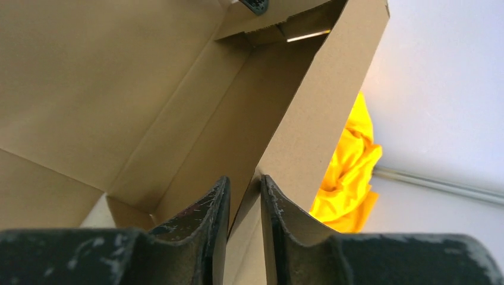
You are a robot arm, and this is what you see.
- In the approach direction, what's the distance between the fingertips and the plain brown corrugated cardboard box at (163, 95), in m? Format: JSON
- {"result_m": 0.133}
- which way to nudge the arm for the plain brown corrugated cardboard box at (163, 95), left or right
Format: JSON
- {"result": "left"}
